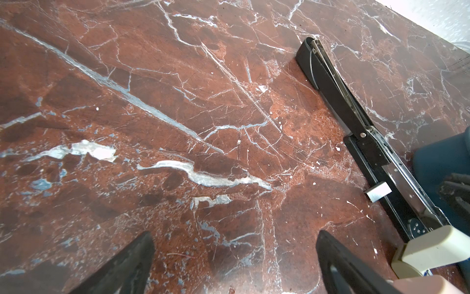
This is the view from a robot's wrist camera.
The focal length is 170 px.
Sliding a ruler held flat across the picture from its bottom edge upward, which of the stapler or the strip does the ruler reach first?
The strip
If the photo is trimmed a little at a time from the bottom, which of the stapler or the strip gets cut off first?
The strip
